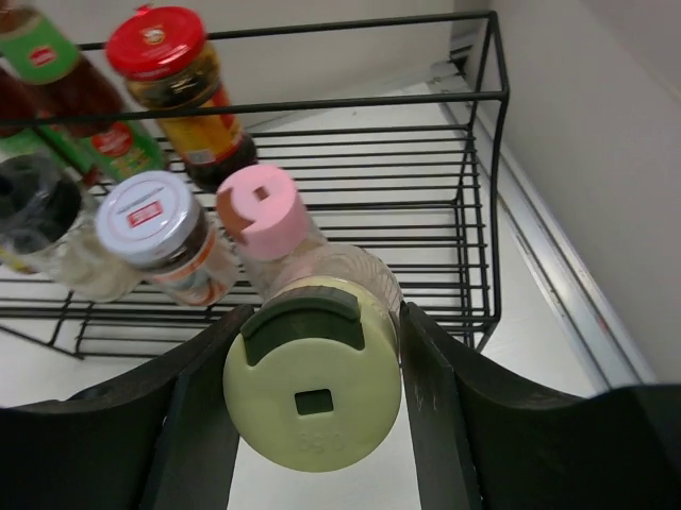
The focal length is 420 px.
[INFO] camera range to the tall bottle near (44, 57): 10.4 inches.
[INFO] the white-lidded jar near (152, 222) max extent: 4.0 inches.
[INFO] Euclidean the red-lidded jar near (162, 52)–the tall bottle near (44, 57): 3.0 inches.
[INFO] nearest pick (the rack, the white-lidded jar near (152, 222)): The white-lidded jar.
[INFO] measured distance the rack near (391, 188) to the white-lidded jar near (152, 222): 13.0 inches.
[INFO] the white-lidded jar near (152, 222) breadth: 2.0 inches.
